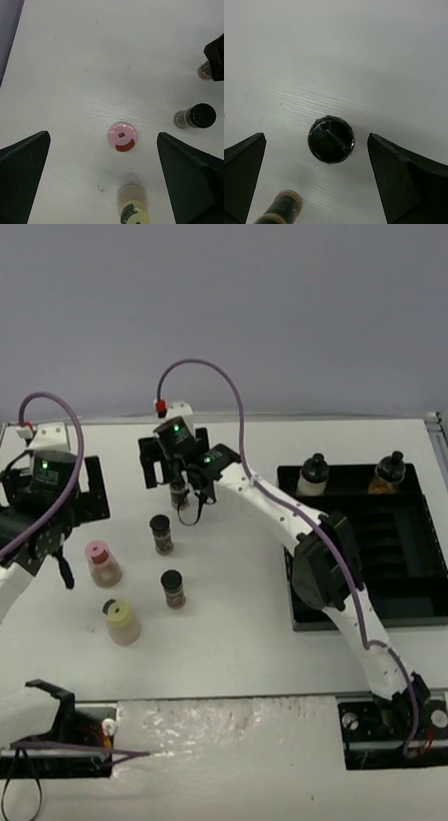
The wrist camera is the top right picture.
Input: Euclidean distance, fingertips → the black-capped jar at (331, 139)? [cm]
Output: 1.5 cm
